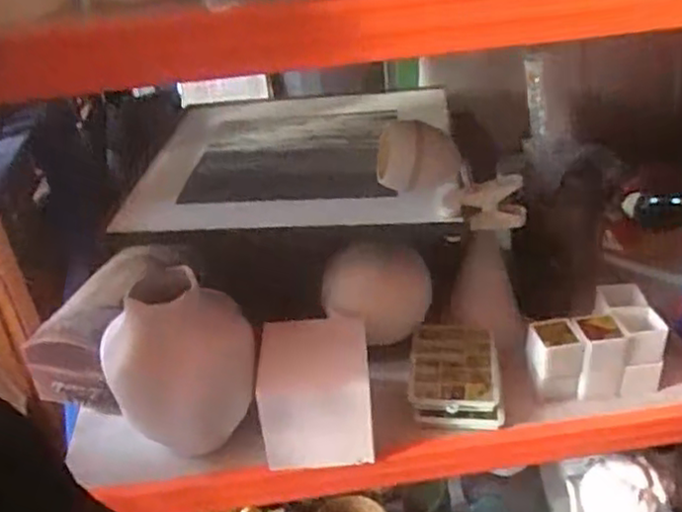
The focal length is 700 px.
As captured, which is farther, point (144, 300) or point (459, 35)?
point (144, 300)

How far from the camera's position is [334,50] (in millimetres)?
603

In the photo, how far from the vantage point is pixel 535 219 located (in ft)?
3.992

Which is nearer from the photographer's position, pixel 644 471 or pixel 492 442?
pixel 492 442

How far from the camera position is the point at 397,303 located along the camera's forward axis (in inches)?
41.34

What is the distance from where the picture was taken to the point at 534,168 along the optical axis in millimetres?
1150

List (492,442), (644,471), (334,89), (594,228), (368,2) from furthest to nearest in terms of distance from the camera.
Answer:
(334,89) → (594,228) → (644,471) → (492,442) → (368,2)

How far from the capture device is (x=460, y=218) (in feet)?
2.941

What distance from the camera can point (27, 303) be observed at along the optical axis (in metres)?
1.121

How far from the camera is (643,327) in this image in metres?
0.949

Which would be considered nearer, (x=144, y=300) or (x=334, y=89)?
(x=144, y=300)

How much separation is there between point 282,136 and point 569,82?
1.972ft

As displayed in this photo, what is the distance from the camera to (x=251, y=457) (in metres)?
0.914

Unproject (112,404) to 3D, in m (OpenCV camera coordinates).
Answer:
(-0.321, 0.209, 0.984)

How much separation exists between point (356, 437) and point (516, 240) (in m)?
0.534

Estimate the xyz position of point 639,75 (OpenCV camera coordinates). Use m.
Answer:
(0.561, -0.339, 1.316)

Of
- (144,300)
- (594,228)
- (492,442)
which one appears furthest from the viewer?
(594,228)

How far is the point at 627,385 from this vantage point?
976mm

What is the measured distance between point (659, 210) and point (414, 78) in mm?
517

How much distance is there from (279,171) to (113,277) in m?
0.301

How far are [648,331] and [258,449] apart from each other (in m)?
0.538

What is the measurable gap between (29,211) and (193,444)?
521 millimetres

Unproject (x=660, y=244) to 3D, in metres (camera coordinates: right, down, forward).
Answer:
(0.590, -0.021, 1.293)
